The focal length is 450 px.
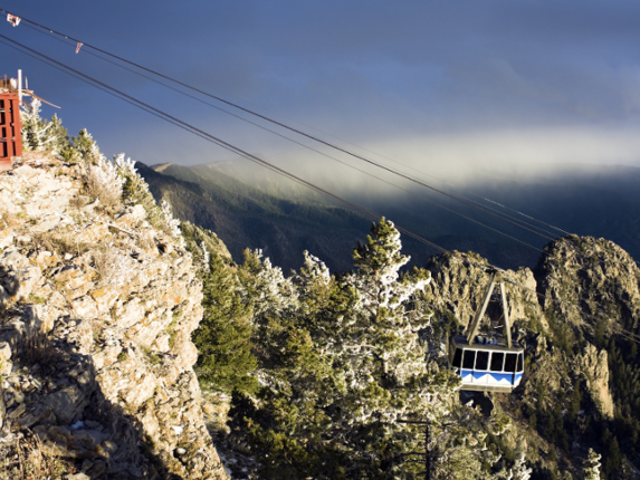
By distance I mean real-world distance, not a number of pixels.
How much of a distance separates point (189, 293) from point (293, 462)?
330 inches

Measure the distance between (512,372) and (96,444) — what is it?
14119 millimetres

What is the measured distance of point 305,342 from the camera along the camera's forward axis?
15264 millimetres

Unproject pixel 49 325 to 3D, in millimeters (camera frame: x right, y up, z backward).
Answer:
(-6894, -2186, -11470)

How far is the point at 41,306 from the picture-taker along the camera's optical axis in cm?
1156

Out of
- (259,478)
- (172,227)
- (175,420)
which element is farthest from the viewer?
(172,227)

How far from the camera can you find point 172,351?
59.6 feet

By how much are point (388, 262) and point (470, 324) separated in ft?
15.2

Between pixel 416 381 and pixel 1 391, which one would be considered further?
pixel 416 381

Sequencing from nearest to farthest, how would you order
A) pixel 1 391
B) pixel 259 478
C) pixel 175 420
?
pixel 1 391
pixel 175 420
pixel 259 478

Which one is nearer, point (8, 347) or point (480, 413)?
point (8, 347)

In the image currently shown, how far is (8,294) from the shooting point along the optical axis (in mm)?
11307

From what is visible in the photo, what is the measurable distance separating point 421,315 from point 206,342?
1461 centimetres

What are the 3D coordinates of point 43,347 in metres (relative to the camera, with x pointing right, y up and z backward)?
(-6.27, -2.45, -10.19)

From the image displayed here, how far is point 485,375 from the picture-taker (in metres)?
17.0

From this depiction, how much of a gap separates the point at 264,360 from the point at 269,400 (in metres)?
22.5

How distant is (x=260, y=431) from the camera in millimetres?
15882

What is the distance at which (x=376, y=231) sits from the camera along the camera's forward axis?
16283 millimetres

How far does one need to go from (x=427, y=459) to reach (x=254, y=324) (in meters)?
24.5

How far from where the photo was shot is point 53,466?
820 cm

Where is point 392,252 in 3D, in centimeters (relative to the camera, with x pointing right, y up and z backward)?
(252, -46, -1580)

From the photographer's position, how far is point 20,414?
859 centimetres

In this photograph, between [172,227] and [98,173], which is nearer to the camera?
[98,173]
